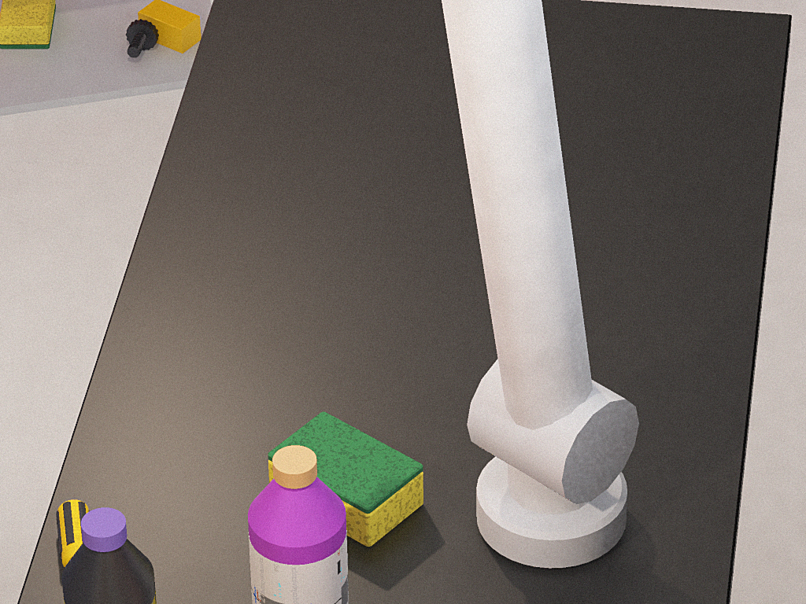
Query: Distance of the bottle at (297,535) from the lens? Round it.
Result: Roughly 2.5 meters from the viewpoint.
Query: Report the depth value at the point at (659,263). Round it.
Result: Somewhere near 2.9 meters.
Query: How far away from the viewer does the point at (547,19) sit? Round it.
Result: Somewhere near 3.2 meters.
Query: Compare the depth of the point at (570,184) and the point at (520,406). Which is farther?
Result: The point at (570,184) is deeper.
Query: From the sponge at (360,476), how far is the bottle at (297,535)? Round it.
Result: I'd say 0.2 meters.
